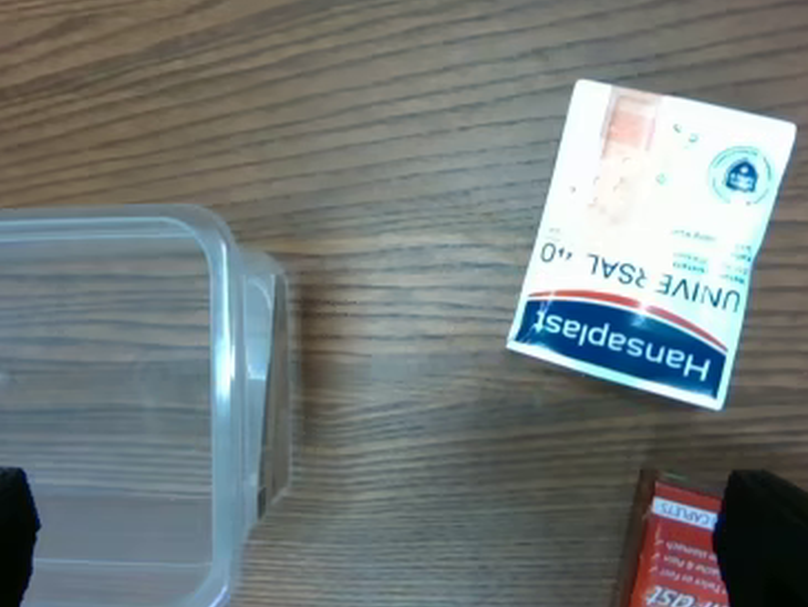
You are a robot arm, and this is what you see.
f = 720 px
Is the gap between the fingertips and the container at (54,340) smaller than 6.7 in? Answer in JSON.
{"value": false}

